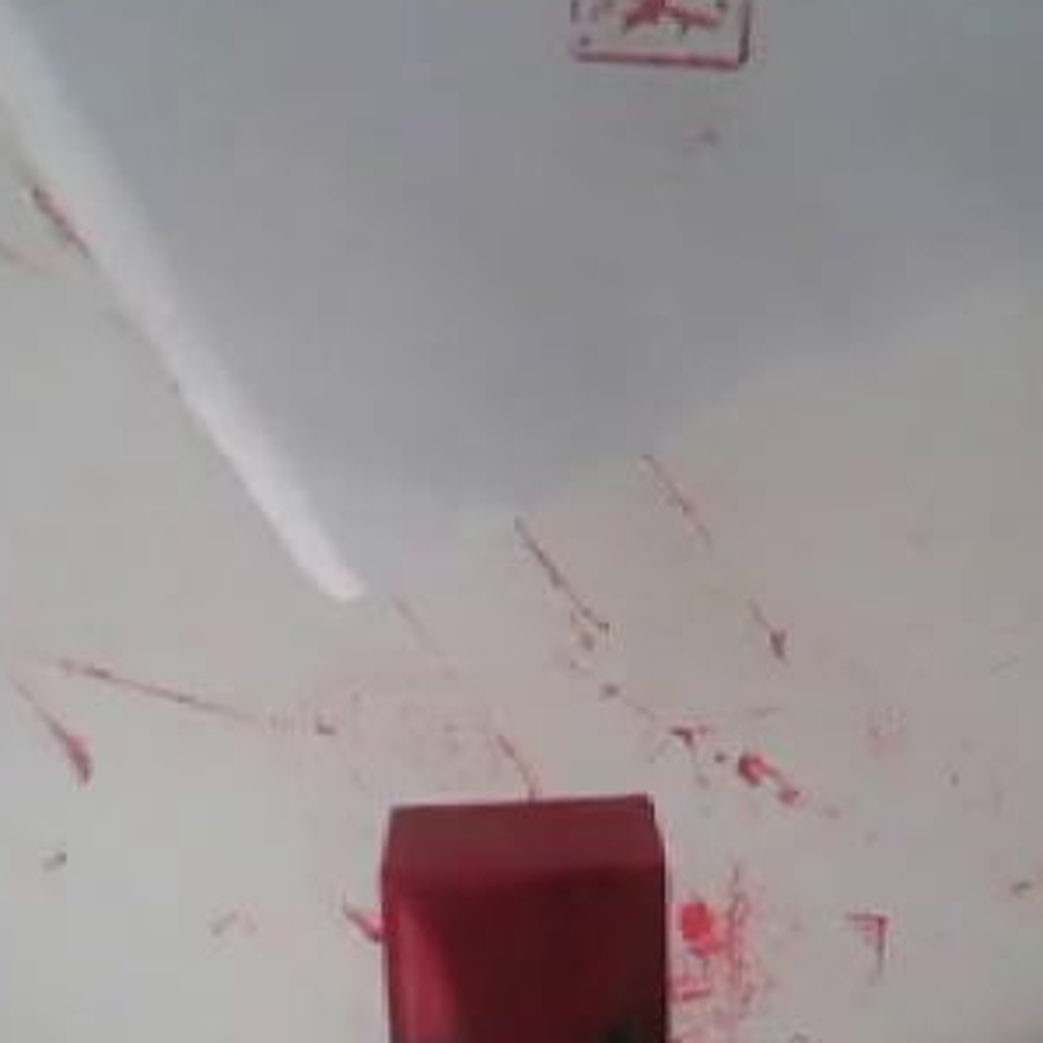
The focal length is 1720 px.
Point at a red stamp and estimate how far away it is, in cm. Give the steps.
Pixel: (642, 5)
Edge pixels: (572, 10), (750, 10)
Size in pixels = 750 - 572 = 178 px
True size ~ 1.9 cm
Depth = focal length * true size / size in pixels = 1720 * 1.9 / 178 = 18.4 cm
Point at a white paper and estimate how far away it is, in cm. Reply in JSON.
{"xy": [439, 257], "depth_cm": 19.1}
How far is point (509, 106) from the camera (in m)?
0.187
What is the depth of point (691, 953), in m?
0.219
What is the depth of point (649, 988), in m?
0.114
